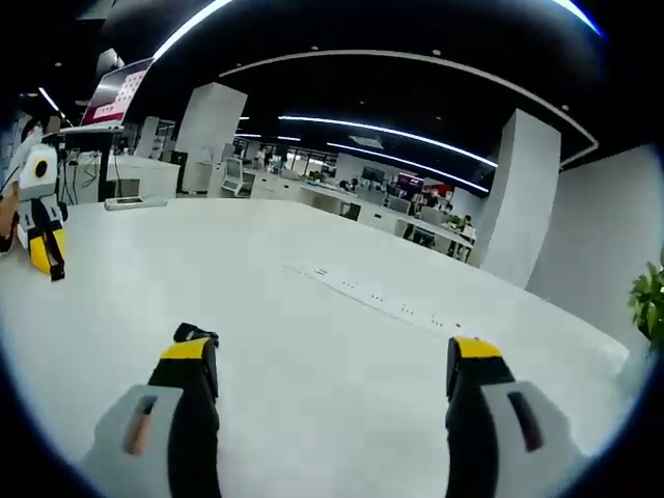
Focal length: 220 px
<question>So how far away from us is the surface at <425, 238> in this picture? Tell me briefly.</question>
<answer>Approximately 420.2 cm.</answer>
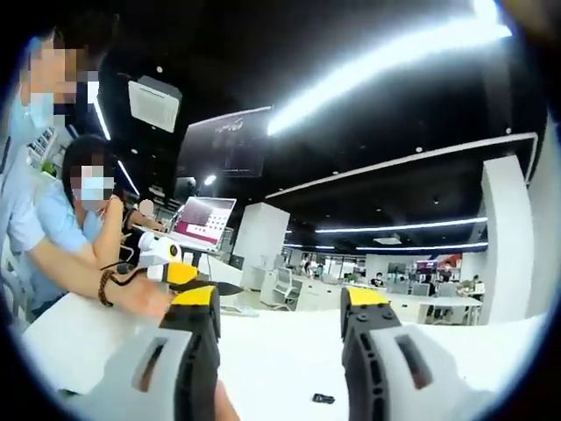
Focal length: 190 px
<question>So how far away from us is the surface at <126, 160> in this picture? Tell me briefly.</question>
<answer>Approximately 420.6 cm.</answer>
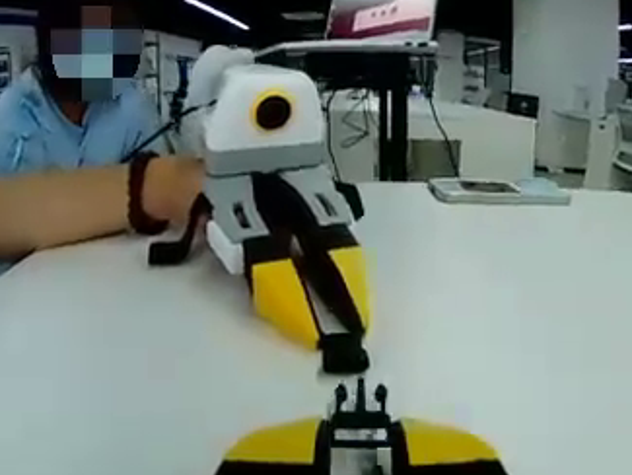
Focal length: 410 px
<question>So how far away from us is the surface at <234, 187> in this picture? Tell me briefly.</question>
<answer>Approximately 25.4 cm.</answer>
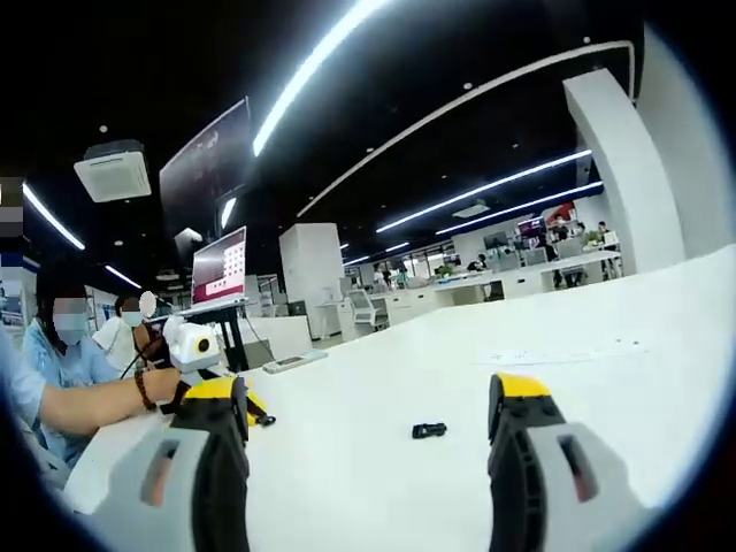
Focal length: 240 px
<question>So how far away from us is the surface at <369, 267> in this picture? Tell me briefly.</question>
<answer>Approximately 528.3 cm.</answer>
